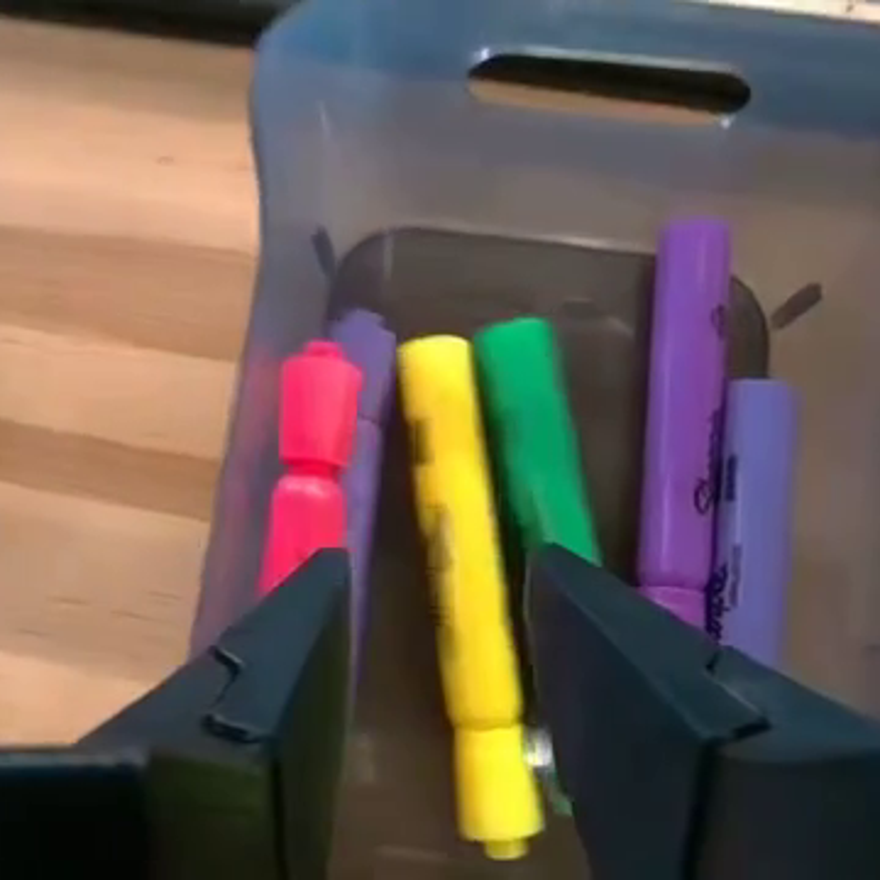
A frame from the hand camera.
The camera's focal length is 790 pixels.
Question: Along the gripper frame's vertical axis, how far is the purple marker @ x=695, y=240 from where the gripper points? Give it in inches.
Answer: Up by 1.3 inches

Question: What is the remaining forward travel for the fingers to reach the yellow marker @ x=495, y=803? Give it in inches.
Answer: Around 1.5 inches

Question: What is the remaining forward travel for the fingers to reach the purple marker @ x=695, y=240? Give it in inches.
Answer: Around 4.2 inches

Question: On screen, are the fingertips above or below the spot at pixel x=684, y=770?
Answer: Above

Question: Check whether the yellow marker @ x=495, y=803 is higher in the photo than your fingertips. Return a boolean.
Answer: False

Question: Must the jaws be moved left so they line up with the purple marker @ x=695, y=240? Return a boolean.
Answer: False

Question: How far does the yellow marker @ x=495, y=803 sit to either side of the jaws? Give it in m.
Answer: Right by 0.016 metres

